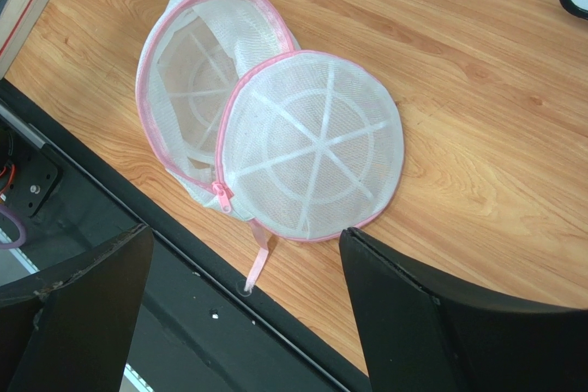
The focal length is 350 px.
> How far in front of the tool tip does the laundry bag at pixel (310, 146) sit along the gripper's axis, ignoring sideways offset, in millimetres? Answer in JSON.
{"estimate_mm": 119}
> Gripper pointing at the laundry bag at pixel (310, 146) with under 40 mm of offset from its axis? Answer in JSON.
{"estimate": false}
